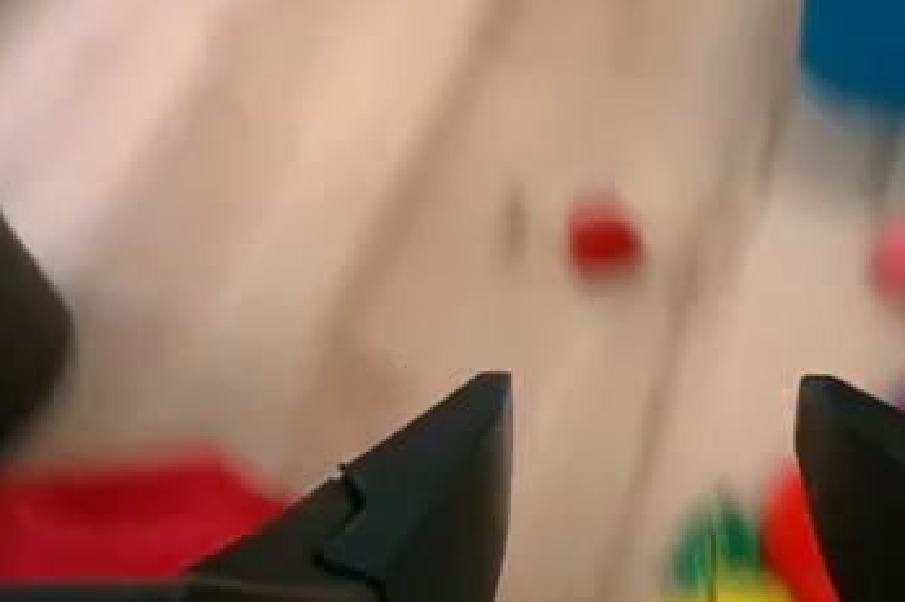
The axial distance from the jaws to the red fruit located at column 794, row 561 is 10 centimetres.
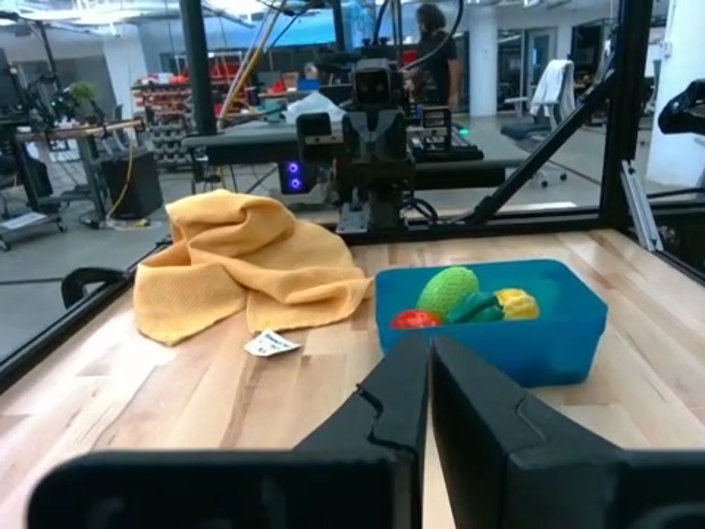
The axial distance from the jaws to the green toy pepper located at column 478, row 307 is 30 centimetres.
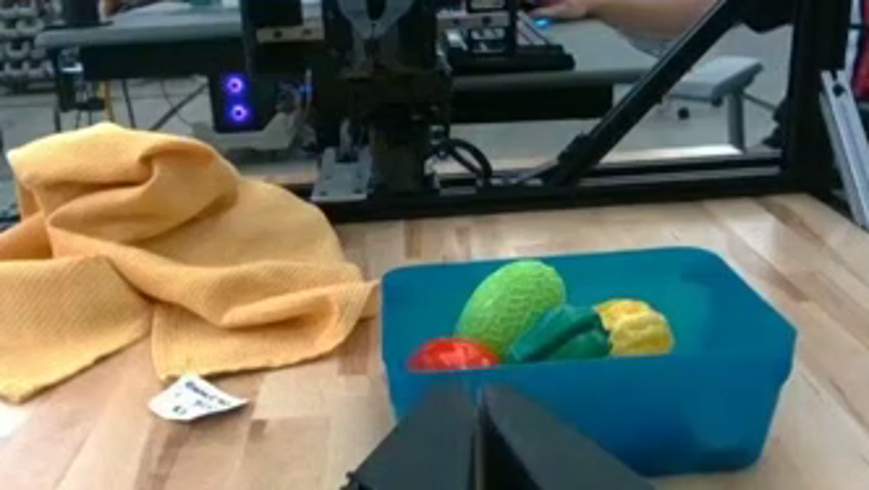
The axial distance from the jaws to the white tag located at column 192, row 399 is 35 centimetres.
